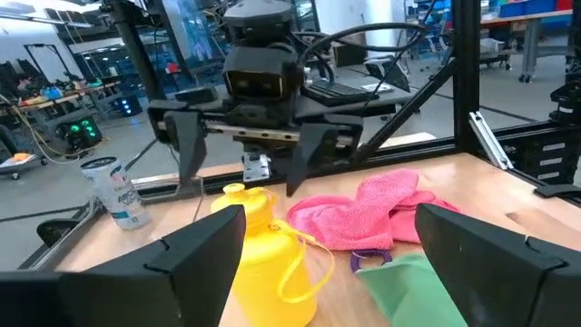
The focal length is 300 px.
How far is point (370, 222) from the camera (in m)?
0.399
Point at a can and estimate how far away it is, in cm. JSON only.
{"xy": [119, 193], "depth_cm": 48.7}
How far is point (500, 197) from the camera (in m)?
0.434
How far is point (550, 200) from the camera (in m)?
0.405
